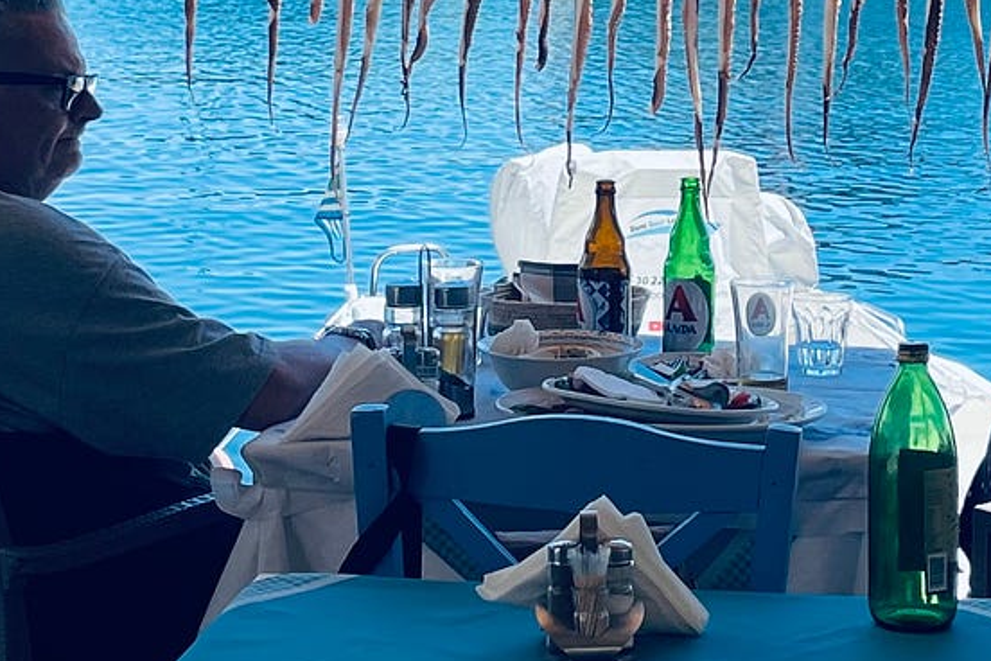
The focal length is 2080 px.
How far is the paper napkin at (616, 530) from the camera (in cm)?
186.0
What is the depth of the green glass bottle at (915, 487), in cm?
193.4
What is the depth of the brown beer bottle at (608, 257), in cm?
318.9
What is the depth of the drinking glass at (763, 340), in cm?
321.1
